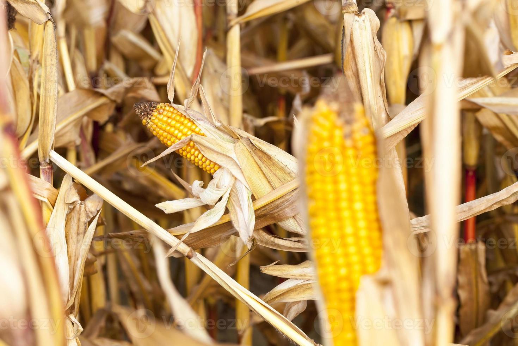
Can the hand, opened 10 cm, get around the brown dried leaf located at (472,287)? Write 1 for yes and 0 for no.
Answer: 1
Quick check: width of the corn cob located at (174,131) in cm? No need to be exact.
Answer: 4 cm
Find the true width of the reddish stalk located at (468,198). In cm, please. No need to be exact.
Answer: 2 cm
